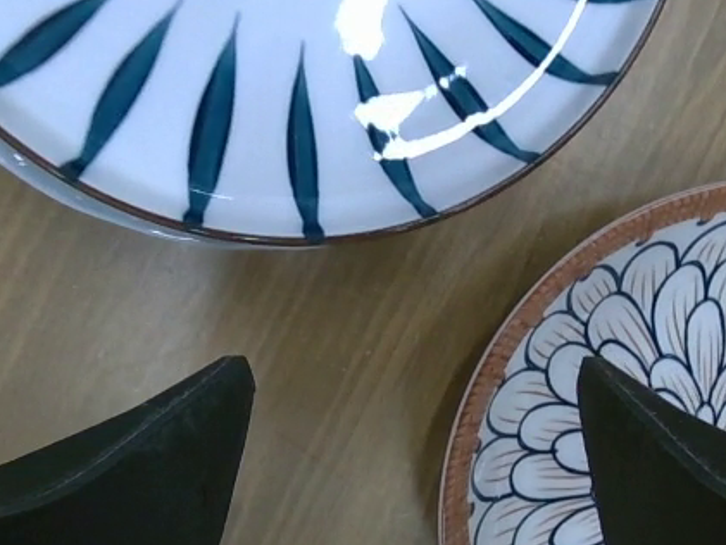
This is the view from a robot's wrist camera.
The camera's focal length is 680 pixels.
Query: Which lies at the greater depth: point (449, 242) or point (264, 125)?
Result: point (449, 242)
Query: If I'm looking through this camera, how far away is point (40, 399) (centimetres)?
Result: 22.4 centimetres
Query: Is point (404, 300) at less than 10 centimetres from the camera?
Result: nope
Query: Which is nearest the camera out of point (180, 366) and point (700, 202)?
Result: point (700, 202)
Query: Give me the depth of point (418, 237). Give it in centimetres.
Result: 22.5 centimetres
